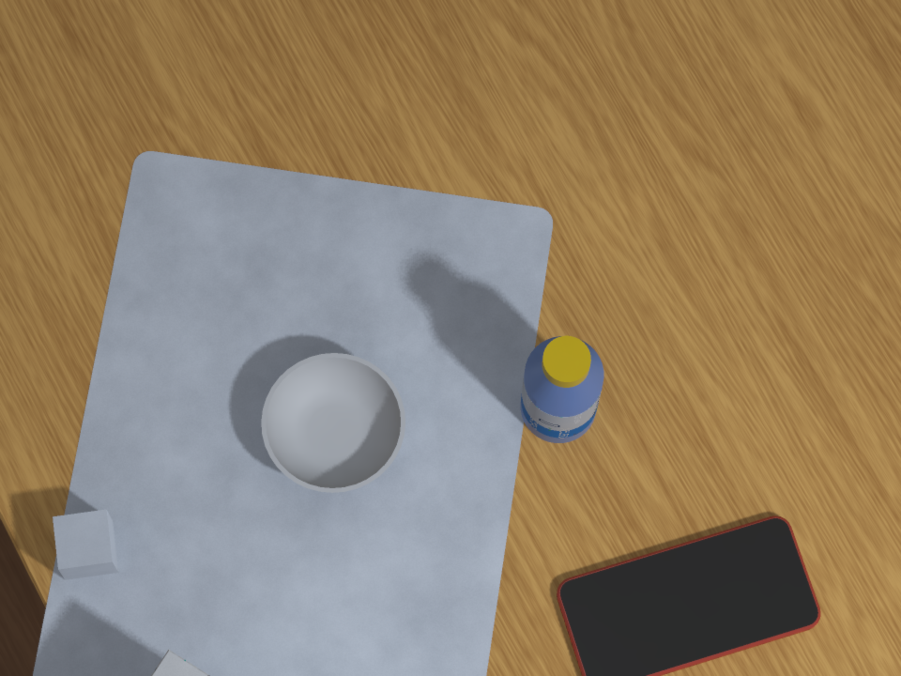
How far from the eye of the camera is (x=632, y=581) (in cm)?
171.8

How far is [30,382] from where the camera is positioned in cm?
176.1

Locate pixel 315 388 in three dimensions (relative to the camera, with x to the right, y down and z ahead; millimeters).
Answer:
(-89, 33, 1753)

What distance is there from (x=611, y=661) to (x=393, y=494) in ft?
0.59

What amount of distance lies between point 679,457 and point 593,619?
12.4 centimetres

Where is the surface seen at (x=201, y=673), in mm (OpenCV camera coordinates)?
(-153, 206, 1628)

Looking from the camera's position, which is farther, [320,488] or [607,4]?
[607,4]

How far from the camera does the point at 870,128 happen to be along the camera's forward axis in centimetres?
181.6

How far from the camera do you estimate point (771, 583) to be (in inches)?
67.63

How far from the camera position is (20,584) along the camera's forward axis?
2634mm

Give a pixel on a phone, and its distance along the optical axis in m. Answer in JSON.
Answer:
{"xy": [690, 602], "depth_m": 1.714}

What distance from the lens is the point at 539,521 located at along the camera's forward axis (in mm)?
1737

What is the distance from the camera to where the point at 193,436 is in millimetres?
1751

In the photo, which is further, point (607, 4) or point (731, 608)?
point (607, 4)

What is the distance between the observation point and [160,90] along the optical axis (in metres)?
1.82

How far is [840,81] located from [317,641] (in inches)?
20.71

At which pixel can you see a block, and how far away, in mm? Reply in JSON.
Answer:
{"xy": [85, 545], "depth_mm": 1694}
